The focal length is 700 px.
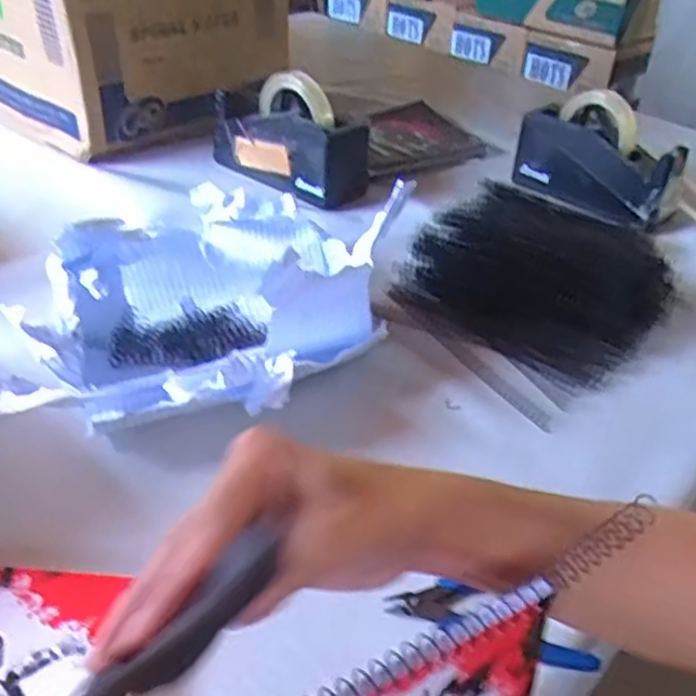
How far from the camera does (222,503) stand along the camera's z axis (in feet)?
0.796

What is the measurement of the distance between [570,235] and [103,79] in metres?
0.554

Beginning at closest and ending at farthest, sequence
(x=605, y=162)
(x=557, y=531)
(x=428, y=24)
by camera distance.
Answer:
(x=557, y=531), (x=605, y=162), (x=428, y=24)

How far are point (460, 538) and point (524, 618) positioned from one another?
0.040 m

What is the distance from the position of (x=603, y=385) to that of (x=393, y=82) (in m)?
0.770

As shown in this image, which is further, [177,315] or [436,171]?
[436,171]

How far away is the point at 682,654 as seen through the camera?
0.312 m

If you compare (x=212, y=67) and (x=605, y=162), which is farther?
(x=212, y=67)

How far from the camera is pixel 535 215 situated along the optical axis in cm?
72.7

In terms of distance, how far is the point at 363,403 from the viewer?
1.830 feet

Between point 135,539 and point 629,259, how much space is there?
48.7 centimetres

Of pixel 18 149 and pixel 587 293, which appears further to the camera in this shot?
pixel 18 149

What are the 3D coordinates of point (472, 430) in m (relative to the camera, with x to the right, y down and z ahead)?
(0.099, 0.066, 0.545)

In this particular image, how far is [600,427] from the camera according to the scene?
0.578 m

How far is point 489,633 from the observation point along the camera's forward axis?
9.62 inches

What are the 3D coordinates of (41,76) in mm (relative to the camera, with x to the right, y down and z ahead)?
(-357, -316, 866)

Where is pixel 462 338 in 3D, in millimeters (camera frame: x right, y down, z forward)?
(103, -8, 626)

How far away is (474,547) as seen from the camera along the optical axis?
27.9 cm

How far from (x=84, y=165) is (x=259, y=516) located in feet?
2.395

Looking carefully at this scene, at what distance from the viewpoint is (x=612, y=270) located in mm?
641

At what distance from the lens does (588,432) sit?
0.561 metres

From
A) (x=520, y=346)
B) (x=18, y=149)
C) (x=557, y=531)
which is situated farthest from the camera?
(x=18, y=149)

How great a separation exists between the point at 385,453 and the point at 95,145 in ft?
1.864
